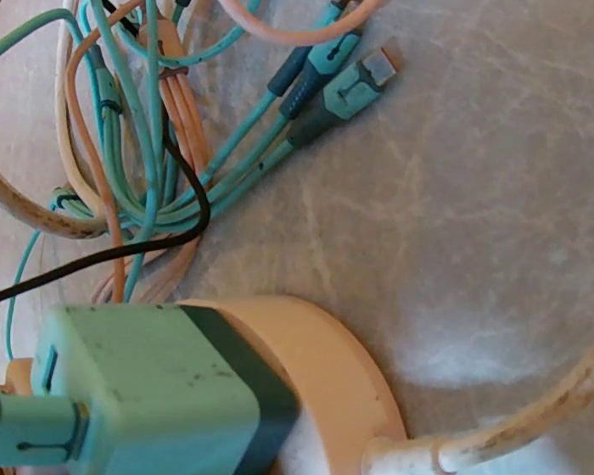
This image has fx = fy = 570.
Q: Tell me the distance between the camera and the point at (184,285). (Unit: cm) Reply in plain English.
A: Close to 20.5 centimetres.
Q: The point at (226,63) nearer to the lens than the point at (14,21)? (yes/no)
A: Yes.
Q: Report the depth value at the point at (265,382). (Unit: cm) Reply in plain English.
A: It's 11.6 centimetres away.
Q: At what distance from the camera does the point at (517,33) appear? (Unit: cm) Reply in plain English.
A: Roughly 11.4 centimetres.
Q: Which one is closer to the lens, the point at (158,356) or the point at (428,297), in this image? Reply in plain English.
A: The point at (158,356) is the nearer one.
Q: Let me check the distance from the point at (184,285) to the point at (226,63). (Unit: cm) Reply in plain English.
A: Estimated: 8.2 centimetres.
